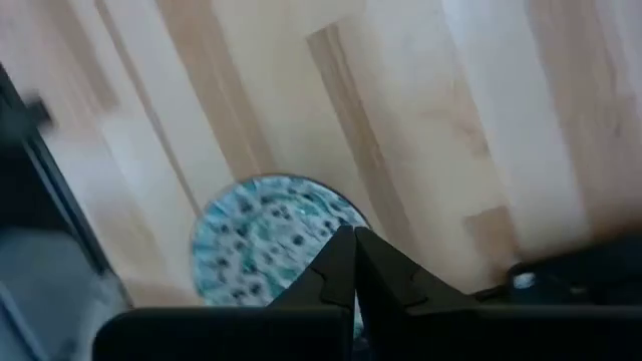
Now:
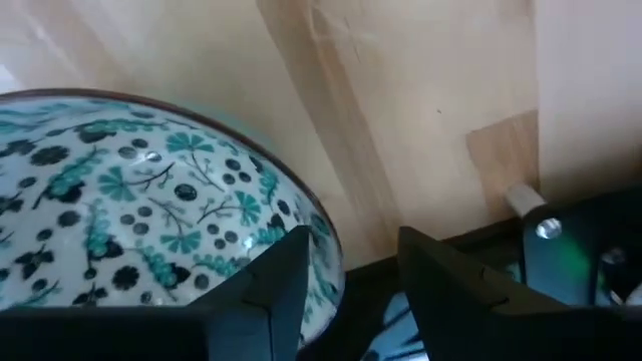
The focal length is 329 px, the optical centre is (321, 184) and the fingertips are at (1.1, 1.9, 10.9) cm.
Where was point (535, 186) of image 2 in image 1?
[519, 258]
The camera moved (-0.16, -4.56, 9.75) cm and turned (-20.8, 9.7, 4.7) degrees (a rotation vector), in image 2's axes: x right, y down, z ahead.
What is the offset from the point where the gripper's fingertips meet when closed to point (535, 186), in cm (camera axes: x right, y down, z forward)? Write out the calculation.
Match in image 1: (519, 258)
Lens distortion: small
With the camera's turn undone = (519, 258) rotated by (20.8, -9.7, -4.7) degrees = (448, 123)
Shift in x = 448 - 535 = -87 px
Pixels from centre = 448 - 321 = 127 px
Depth = (focal length * move right - pixels from centre * move ahead) / shift = (329 * (-0.16) - 127 * 9.75) / (-87) = (-52.64 - 1238.25) / (-87) = -1290.89 / (-87) = 14.8 cm
Right of the camera = (x - centre x) * depth / focal length = (535 - 321) * 14.8 / 329 = 9.6 cm
Down from the camera = (y - centre y) * depth / focal length = (186 - 184) * 14.8 / 329 = 0.1 cm
From the fingertips = (right, down, depth) - fingertips = (9.6, 0.1, 14.8) - (1.1, 1.9, 10.9) = (8.5, -1.8, 3.9) cm
Between the fingers? no
